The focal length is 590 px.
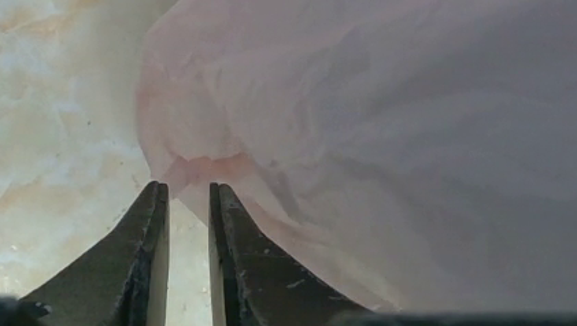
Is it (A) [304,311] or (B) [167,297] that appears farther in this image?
(B) [167,297]

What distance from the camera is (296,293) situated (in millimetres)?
89

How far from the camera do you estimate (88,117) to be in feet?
0.78

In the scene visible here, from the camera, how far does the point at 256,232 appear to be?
4.64 inches

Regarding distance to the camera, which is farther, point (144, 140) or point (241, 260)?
point (144, 140)

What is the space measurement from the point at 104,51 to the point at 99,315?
186mm

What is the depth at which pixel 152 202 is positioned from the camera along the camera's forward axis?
133 millimetres

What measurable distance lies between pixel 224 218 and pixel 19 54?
0.468ft

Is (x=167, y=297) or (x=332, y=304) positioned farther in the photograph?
(x=167, y=297)

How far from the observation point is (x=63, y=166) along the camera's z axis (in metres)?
0.23

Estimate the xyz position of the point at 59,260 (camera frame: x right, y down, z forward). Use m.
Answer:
(-0.095, 0.041, 0.236)

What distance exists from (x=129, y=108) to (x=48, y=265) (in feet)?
0.24

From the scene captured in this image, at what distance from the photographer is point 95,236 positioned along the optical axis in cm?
24.3

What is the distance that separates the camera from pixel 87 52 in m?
0.23

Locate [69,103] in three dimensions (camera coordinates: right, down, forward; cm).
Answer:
(-9.0, -2.4, 23.2)

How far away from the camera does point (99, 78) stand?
0.24 meters
